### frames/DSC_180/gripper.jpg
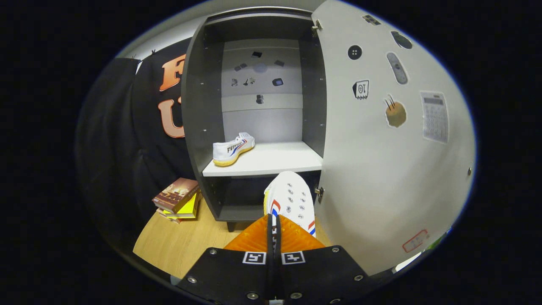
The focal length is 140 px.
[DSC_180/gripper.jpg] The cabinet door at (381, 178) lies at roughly 6.2 in from the camera.
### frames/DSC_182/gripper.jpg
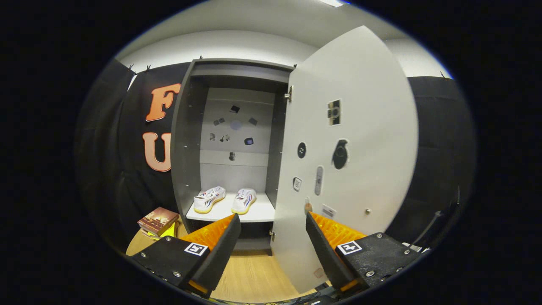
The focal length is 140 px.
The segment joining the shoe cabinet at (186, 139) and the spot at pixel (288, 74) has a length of 16.8 in.
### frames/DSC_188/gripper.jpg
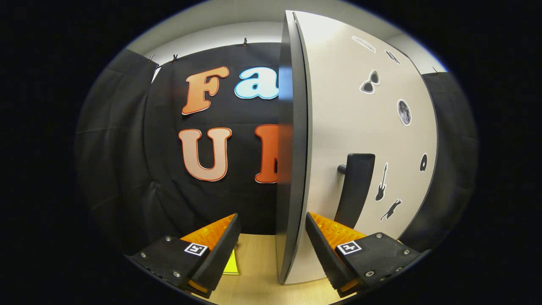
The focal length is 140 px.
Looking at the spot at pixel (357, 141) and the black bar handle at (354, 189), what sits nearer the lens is the black bar handle at (354, 189).
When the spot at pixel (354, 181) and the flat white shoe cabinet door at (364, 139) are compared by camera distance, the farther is the flat white shoe cabinet door at (364, 139).
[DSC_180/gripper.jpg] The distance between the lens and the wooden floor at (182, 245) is 13.6 in.
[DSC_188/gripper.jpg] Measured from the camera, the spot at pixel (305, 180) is 5.4 in away.
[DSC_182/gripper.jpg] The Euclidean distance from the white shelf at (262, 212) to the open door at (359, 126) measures 19.2 in.
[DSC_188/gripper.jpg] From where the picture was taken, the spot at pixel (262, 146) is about 22.7 in away.
